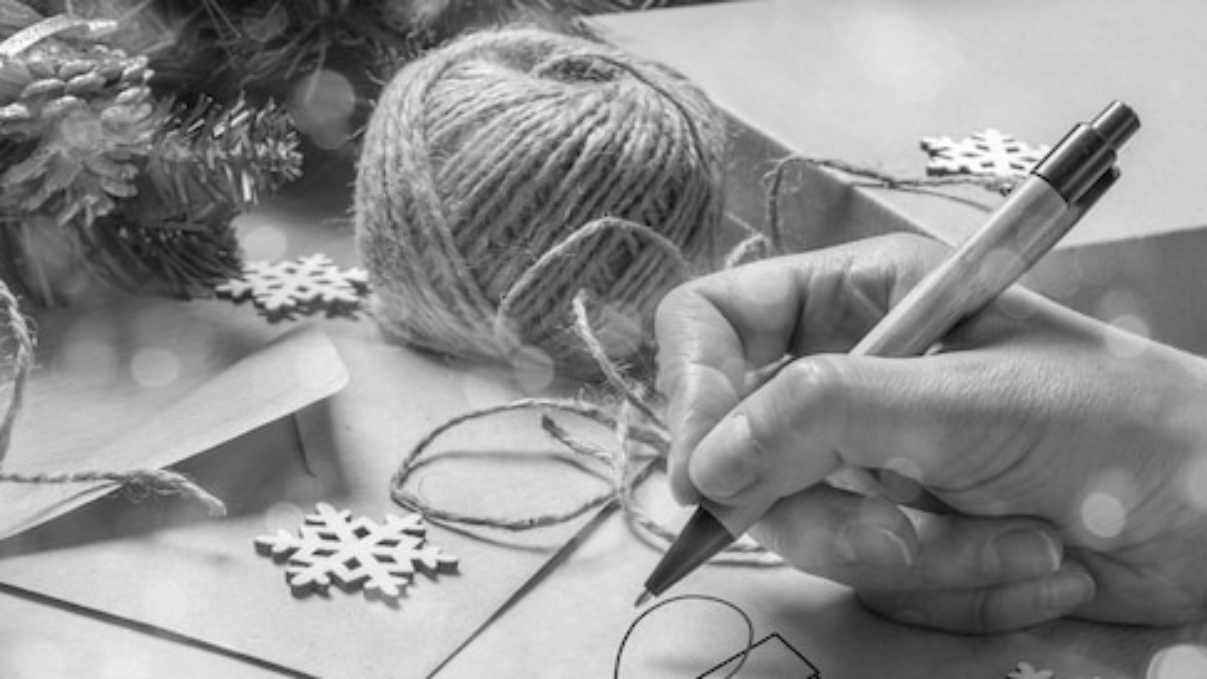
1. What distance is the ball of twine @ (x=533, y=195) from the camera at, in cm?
About 55.3cm.
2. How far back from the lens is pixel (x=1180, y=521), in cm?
About 49.1cm.
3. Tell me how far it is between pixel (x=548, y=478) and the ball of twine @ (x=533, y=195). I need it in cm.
About 6.0cm.
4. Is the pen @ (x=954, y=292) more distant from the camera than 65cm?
No.
